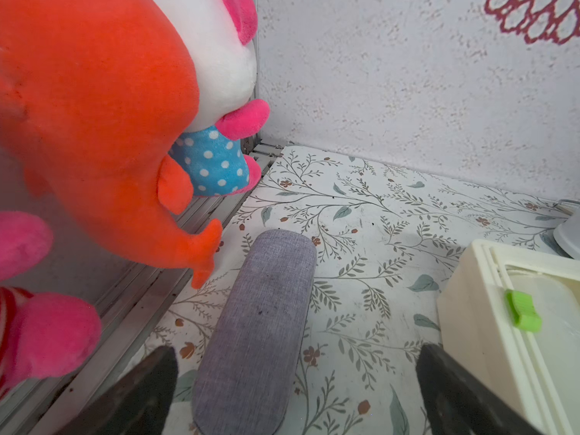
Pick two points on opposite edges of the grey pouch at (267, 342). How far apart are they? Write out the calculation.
Physical size ≈ 6.0 cm
Edge pixels: (216, 325), (299, 354)
Apparent size = √((299 - 216)² + (354 - 325)²) = 88 px
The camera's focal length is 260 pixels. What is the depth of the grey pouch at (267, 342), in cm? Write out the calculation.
Distance = focal length · physical size / apparent size = 260 · 6.0 / 88 = 17.7 cm
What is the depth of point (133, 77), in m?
0.131
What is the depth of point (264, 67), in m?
0.424
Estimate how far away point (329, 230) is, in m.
0.303
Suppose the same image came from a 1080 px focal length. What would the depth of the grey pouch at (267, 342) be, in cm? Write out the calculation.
Distance = focal length · physical size / apparent size = 1080 · 6.0 / 88 = 73.6 cm
